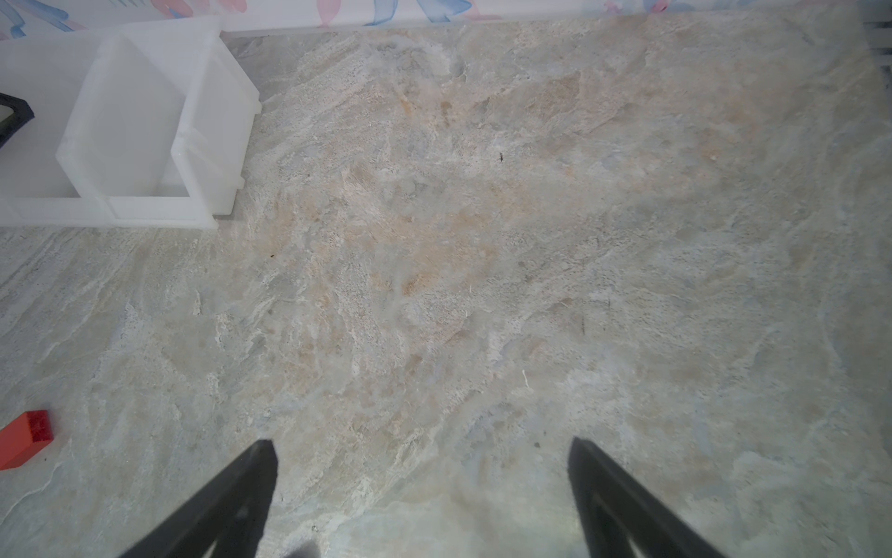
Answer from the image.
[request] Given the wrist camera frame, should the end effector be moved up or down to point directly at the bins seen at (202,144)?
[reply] Up.
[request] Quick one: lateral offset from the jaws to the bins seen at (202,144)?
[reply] 20.4 centimetres to the left.
